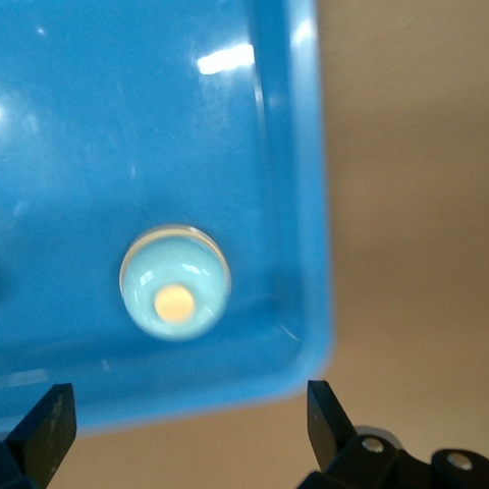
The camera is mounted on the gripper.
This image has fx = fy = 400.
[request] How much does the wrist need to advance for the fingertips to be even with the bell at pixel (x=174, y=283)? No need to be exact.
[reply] Close to 2 inches.
